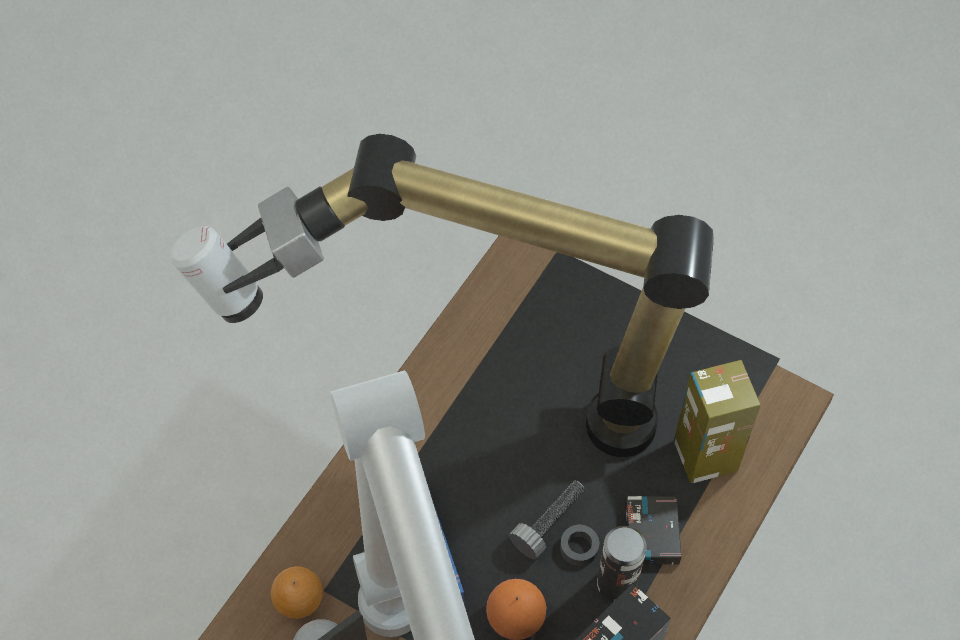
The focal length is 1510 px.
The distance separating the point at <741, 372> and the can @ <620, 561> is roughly 0.3 m.
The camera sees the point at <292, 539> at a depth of 2.0 m.
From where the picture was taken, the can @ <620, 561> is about 1.9 m away.
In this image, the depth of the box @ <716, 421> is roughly 1.9 m.
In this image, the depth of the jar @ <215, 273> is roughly 1.9 m.
